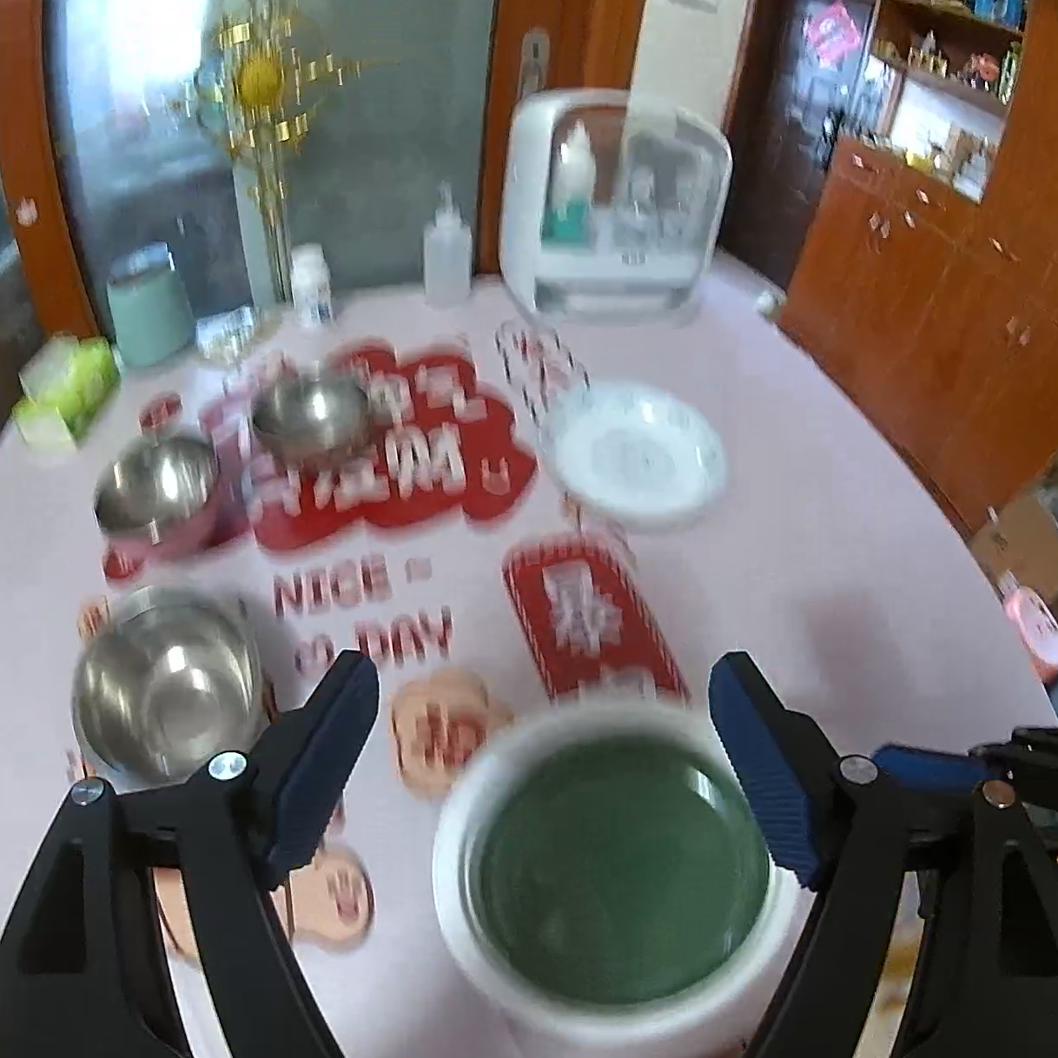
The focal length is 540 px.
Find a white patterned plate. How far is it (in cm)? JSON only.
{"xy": [638, 453], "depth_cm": 50.2}
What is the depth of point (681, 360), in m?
0.637
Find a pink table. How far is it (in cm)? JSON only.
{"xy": [800, 540], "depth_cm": 46.2}
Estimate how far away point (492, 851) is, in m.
0.268
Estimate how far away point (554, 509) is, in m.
0.457
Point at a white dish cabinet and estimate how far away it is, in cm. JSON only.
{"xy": [610, 211], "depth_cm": 57.5}
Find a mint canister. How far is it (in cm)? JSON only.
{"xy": [146, 306], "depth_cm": 48.1}
